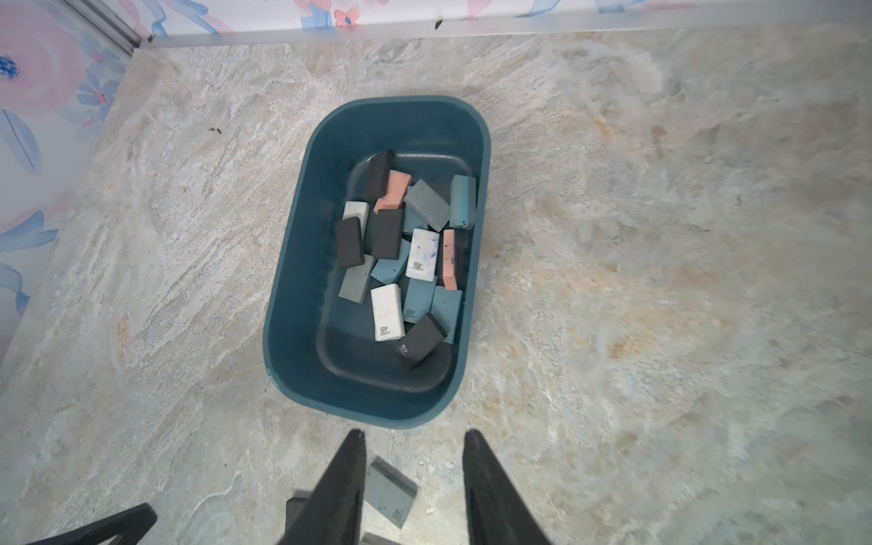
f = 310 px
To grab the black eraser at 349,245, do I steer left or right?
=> left
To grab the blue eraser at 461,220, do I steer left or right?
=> right
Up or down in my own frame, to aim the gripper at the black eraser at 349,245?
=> It's down.
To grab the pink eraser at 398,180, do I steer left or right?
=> left
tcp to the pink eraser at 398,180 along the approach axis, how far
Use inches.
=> Approximately 9.8 in.
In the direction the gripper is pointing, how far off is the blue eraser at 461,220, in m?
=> About 0.200 m.
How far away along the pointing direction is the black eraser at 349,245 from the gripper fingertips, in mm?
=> I'd say 210 mm.
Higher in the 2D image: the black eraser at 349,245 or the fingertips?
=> In the 2D image, the black eraser at 349,245 appears higher than the fingertips.
